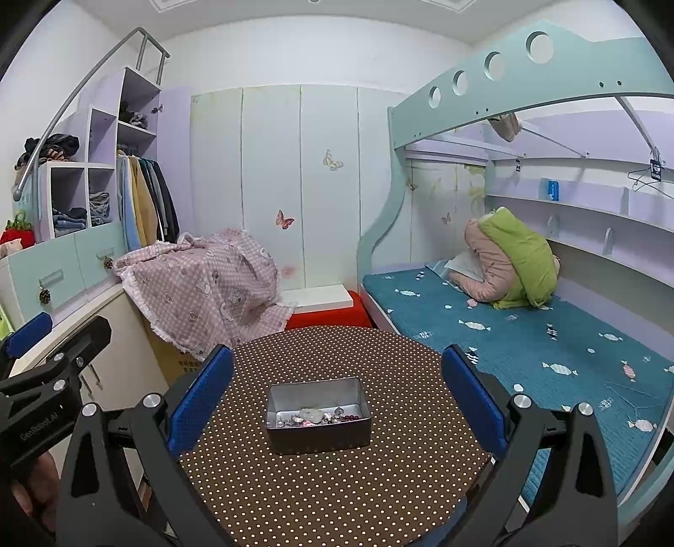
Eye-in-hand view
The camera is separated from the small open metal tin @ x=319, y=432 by 30 centimeters.
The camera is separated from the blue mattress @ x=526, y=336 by 97 centimeters.
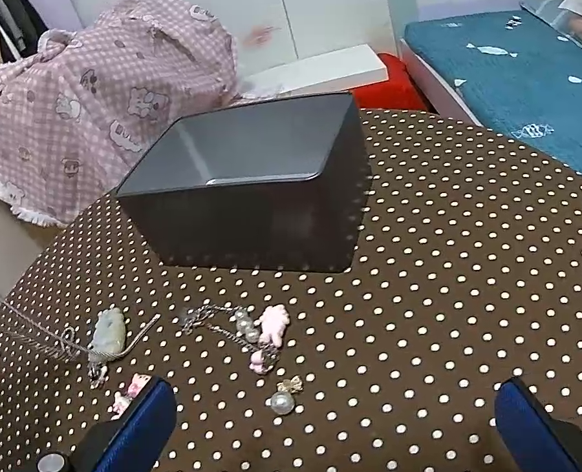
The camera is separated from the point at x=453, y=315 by 19 centimeters.
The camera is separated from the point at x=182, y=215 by 23 centimeters.
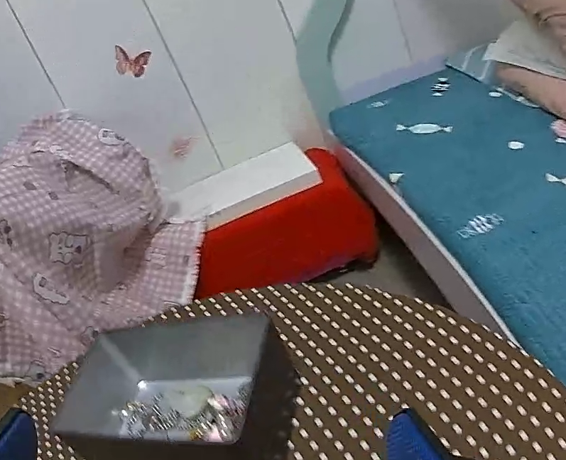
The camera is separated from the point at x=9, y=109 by 126 centimeters.
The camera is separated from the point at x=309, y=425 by 26 centimeters.
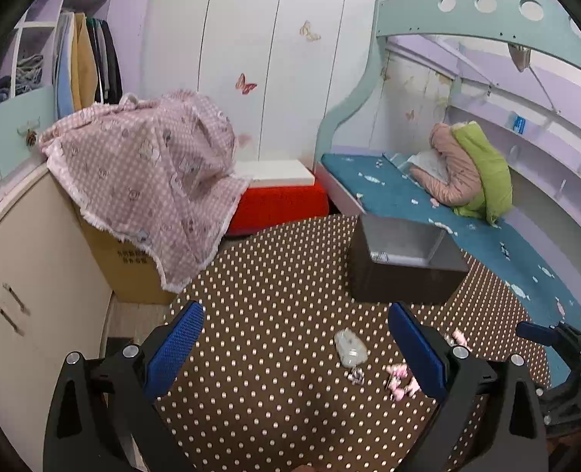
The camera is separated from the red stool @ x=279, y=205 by 129 centimeters.
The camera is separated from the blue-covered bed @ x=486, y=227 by 104 centimeters.
